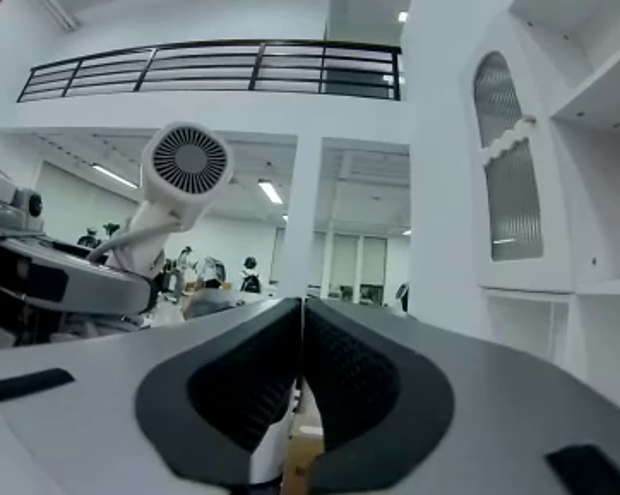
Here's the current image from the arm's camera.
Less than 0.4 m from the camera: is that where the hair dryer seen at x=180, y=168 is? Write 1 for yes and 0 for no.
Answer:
1
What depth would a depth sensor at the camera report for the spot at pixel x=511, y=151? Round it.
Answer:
0.5 m.
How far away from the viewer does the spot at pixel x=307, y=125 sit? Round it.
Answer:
2.1 m.
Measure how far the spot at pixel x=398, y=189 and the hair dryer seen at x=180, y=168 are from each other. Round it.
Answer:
3.8 m.
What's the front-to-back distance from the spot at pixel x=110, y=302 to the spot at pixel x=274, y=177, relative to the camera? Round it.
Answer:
3.7 m.
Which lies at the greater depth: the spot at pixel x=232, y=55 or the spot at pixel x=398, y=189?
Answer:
The spot at pixel x=398, y=189.
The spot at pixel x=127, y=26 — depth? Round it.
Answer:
2.7 m.
